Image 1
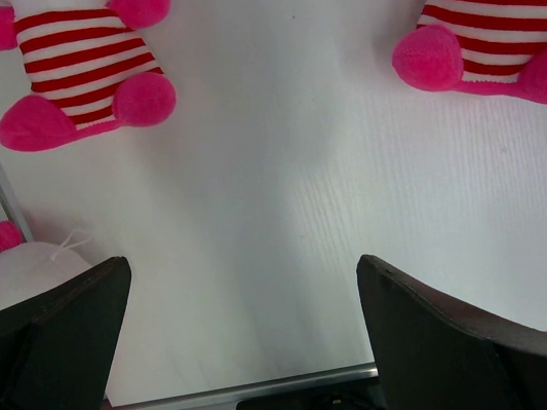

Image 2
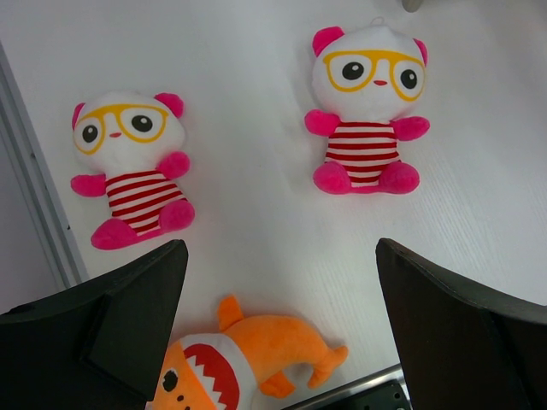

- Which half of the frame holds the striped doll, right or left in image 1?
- Left
